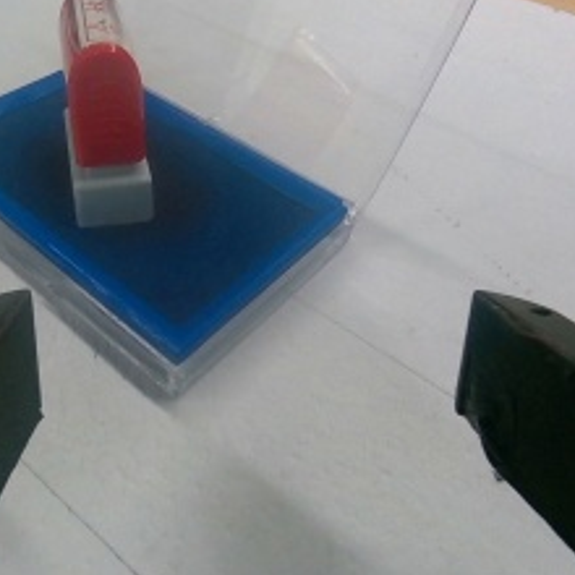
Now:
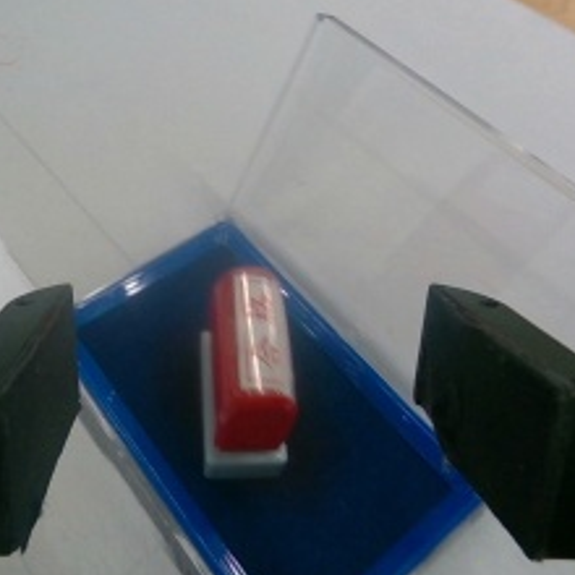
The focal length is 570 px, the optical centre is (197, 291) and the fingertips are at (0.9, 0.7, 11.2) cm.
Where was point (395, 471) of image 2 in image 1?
[262, 205]
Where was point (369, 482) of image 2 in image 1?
[239, 213]
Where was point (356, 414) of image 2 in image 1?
[221, 171]
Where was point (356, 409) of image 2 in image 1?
[221, 167]
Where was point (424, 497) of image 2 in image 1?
[291, 221]
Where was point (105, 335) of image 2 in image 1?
out of view
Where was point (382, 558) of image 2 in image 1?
[256, 259]
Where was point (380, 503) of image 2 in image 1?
[250, 226]
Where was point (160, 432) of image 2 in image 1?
[37, 206]
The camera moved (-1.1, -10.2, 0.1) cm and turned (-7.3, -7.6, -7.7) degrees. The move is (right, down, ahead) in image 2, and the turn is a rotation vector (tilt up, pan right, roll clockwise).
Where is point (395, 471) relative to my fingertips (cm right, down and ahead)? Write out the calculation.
In image 1: (262, 205)
Lens distortion: small
Without the rotation = (262, 205) rotated by (7.3, 7.6, 7.7) degrees = (360, 141)
Disparity in y = 141 - 471 = -330 px
Pixels from centre = 141 - 291 = -150 px
Depth = (focal length * move down - pixels from centre * move ahead) / disparity = (570 * (-10.2) - (-150) * 0.1) / (-330) = (-5814 - (-15)) / (-330) = -5799 / (-330) = 17.6 cm
Right of the camera = (x - centre x) * depth / focal length = (395 - 197) * 17.6 / 570 = 6.1 cm
Down from the camera = (y - centre y) * depth / focal length = (471 - 291) * 17.6 / 570 = 5.6 cm
Offset = (right, down, depth) - fingertips = (6.1, 5.6, 17.6) - (0.9, 0.7, 11.2) = (5.2, 4.9, 6.4) cm
Would the fingertips close on that exact spot? no
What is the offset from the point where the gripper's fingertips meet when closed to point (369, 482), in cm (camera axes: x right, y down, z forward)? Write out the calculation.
In image 1: (239, 213)
Lens distortion: small
Without the rotation = (239, 213) rotated by (7.3, 7.6, 7.7) degrees = (334, 147)
Disparity in y = 147 - 482 = -335 px
Pixels from centre = 147 - 291 = -144 px
Depth = (focal length * move down - pixels from centre * move ahead) / disparity = (570 * (-10.2) - (-144) * 0.1) / (-335) = (-5814 - (-14.4)) / (-335) = -5799.6 / (-335) = 17.3 cm
Right of the camera = (x - centre x) * depth / focal length = (369 - 197) * 17.3 / 570 = 5.2 cm
Down from the camera = (y - centre y) * depth / focal length = (482 - 291) * 17.3 / 570 = 5.8 cm
Offset = (right, down, depth) - fingertips = (5.2, 5.8, 17.3) - (0.9, 0.7, 11.2) = (4.3, 5.1, 6.1) cm
Would the fingertips close on that exact spot? no
